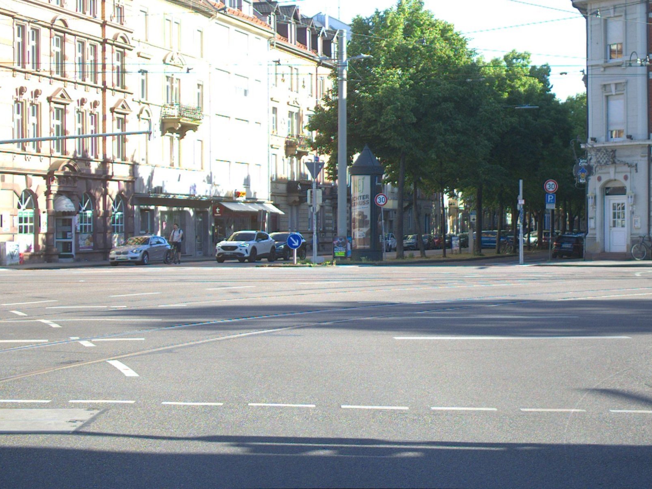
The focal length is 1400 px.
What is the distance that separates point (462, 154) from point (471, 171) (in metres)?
5.49

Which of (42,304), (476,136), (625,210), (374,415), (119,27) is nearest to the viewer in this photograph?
(374,415)

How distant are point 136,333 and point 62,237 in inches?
2027

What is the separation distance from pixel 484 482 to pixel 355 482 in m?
0.75

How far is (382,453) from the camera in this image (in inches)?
349

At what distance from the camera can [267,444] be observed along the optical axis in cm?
914

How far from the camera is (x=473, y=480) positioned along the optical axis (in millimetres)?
8053

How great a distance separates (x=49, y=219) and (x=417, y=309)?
156 ft

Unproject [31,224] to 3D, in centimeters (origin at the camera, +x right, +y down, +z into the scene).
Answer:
(-1376, -93, 6549)

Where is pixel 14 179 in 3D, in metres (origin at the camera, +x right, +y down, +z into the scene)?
(-14.08, -2.93, 63.20)

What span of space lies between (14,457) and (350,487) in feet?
6.96

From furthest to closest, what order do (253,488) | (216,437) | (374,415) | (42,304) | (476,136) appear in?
(476,136) → (42,304) → (374,415) → (216,437) → (253,488)

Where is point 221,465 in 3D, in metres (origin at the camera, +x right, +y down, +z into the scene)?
(-0.62, 1.31, 8.36)

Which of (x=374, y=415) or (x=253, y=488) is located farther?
(x=374, y=415)

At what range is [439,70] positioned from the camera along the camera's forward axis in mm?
69697

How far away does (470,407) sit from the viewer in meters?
11.1

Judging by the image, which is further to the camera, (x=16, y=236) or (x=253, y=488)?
(x=16, y=236)

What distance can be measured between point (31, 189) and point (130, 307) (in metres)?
43.9

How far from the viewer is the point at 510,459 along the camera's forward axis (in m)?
8.74

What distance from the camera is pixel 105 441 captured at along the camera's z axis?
29.4 ft

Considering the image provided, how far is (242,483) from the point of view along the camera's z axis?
25.9ft

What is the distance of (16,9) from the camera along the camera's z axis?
63390 mm

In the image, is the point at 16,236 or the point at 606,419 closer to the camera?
the point at 606,419
